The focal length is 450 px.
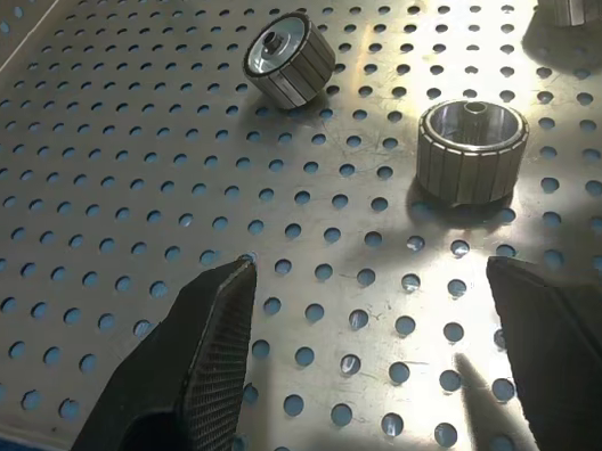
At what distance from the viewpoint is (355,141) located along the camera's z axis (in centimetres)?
18.5

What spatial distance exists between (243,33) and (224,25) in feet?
0.052

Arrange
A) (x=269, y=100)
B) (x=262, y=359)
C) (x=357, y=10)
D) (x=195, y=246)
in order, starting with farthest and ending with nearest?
(x=357, y=10) → (x=269, y=100) → (x=195, y=246) → (x=262, y=359)

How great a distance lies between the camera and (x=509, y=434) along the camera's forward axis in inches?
4.56

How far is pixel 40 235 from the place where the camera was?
19.4 cm

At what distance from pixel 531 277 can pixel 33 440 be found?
0.154 m

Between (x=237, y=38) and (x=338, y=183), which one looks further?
(x=237, y=38)

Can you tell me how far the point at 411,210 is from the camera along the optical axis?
0.526ft

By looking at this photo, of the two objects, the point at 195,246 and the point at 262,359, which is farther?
the point at 195,246

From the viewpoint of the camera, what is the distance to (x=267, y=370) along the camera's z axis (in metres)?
0.140

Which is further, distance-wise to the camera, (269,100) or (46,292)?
(269,100)

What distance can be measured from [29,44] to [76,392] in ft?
0.756

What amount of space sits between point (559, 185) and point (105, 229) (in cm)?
17.5

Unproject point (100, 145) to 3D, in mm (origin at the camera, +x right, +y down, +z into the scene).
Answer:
(-94, -38, 217)

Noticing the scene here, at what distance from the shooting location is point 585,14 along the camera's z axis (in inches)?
7.25

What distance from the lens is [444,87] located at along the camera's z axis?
190 millimetres

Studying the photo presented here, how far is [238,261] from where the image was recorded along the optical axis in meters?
0.102

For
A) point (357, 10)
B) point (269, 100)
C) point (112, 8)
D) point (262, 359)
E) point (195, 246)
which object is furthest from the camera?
point (112, 8)

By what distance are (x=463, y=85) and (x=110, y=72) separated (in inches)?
7.21

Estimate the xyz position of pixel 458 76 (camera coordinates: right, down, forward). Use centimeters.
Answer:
(6.8, -6.5, 19.2)

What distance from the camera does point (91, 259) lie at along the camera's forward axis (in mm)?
180

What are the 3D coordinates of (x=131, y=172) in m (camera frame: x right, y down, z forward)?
(-0.074, -0.023, 0.202)

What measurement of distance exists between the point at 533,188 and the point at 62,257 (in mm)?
182
